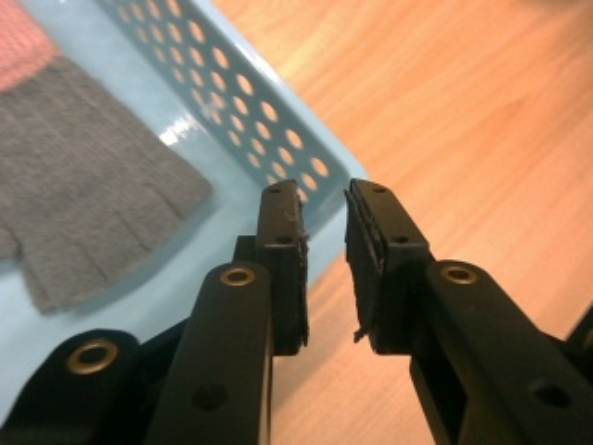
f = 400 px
How much distance separates the camera from the grey glove near (x=43, y=199)? -> roughly 19.4 cm
How much distance separates the camera from the spot at (x=249, y=323)? -> roughly 6.4 cm
How much distance separates the camera from the spot at (x=466, y=338)? -> roughly 6.0 cm
How much distance separates the camera from the spot at (x=447, y=384)? -> roughly 7.1 cm
How much distance separates the camera from the spot at (x=284, y=164)? -> roughly 17.9 cm
How much distance separates the camera from the spot at (x=115, y=395)? -> roughly 5.4 cm
Quick one: depth of the spot at (x=521, y=34)? -> roughly 29.5 cm
Give the depth of the spot at (x=556, y=238) relative to the camera. -> roughly 25.8 cm
